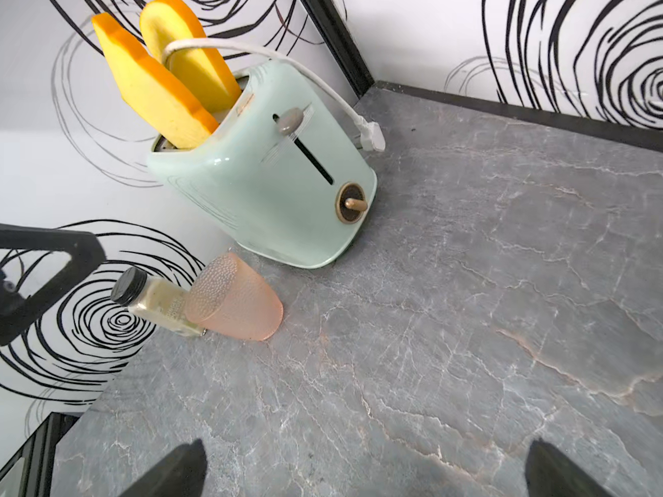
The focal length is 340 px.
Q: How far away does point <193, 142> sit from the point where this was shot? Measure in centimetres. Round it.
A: 36
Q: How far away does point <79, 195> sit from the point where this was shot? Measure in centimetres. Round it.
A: 50
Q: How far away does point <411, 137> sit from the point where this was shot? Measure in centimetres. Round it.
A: 42
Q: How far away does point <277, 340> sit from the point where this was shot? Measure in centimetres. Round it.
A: 37
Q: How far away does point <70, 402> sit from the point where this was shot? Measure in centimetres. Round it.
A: 60
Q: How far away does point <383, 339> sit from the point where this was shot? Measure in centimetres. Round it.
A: 30
